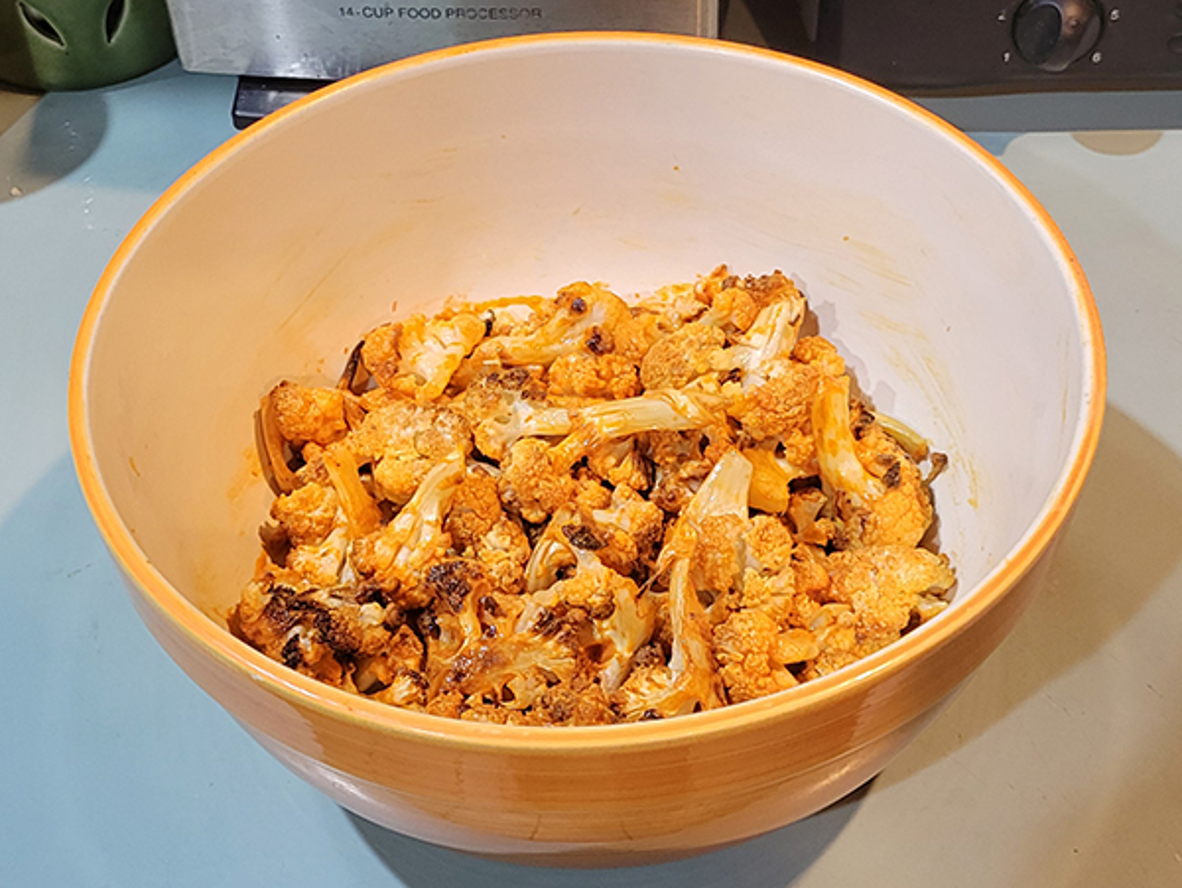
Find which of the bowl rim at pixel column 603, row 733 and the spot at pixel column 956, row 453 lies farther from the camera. The more distant is the spot at pixel column 956, row 453.
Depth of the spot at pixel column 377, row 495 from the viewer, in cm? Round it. The spot at pixel column 377, row 495 sits about 55cm away.
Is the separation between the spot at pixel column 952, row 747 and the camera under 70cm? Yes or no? Yes.
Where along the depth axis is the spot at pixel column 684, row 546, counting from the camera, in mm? Around 509mm.
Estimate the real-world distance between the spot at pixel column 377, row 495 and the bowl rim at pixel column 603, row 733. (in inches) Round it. 7in or so.
